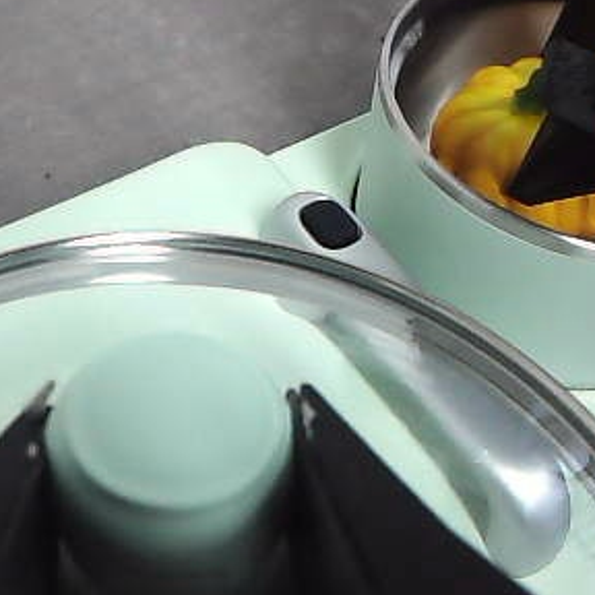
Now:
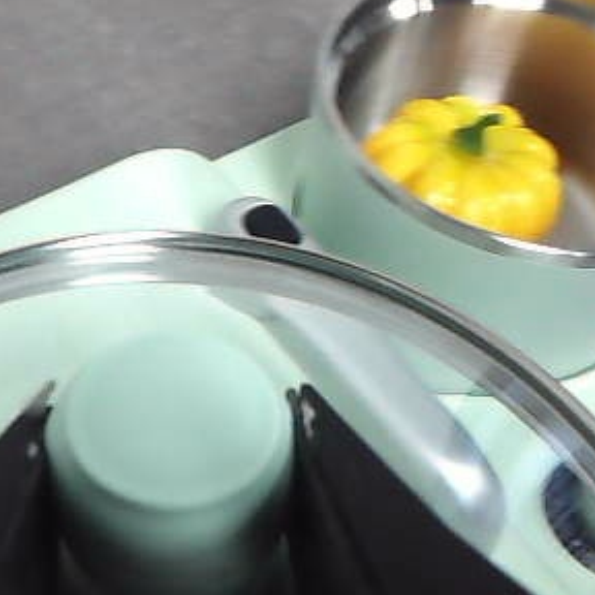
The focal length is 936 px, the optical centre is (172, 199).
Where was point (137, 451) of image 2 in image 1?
moved
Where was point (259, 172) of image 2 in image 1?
[316, 167]
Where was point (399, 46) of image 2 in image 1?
[461, 44]
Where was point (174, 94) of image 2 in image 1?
[228, 87]
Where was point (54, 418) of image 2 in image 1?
on the gripper
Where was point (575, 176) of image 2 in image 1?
out of view
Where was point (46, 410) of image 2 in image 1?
on the gripper
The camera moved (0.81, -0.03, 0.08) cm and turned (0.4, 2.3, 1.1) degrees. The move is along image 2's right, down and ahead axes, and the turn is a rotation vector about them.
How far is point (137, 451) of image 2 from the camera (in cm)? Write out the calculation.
In image 1: it moved, so can't triangulate
Depth ≈ 10.5 cm
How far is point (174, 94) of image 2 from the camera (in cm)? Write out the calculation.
In image 1: (228, 87)
Lens distortion: small
With the camera's turn undone = (228, 87) rotated by (-0.4, -2.3, -1.1) degrees = (188, 93)
Disparity in x = 188 - 174 = 14 px
Pixels from centre = 188 - 172 = 16 px
Depth = (focal length · move right - pixels from centre · move ahead) / disparity = (936 · 0.81 - 16 · 0.08) / 14 = (758.16 - 1.28) / 14 = 756.88 / 14 = 54.1 cm
